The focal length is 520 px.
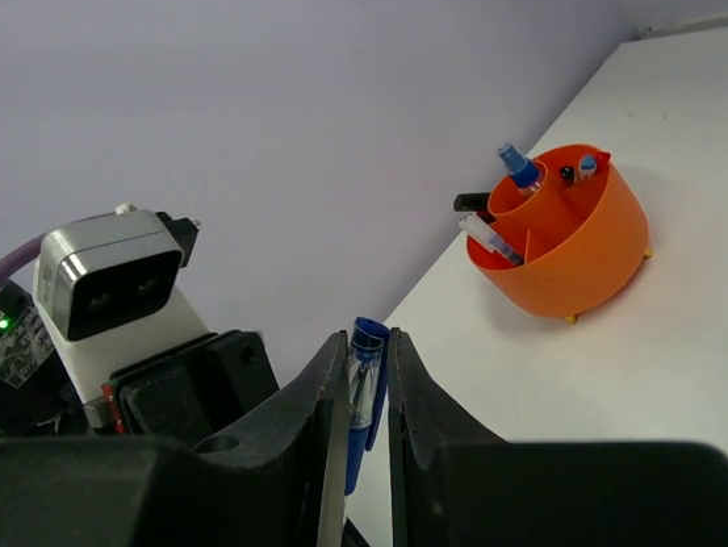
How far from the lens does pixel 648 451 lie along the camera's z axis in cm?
3.2

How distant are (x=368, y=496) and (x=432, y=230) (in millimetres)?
365

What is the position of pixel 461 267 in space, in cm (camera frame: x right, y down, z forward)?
(12.5, -0.7, 65.8)

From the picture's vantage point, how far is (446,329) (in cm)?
60.0

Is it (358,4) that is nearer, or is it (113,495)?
(113,495)

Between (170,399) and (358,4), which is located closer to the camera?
(170,399)

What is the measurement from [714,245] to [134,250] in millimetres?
423

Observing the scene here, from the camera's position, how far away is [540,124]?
73.5 centimetres

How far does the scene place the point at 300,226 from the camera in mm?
675

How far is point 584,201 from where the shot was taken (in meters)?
0.429

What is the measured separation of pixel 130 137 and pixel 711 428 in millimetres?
606

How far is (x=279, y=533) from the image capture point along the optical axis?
0.055 meters

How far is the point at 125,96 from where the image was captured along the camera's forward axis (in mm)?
573

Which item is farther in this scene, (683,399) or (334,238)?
(334,238)

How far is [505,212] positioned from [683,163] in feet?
0.617

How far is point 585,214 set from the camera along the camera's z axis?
432mm

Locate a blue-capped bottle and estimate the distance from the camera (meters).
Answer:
[518,167], 0.430 meters

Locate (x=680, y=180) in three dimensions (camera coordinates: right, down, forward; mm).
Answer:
(298, -87, 473)
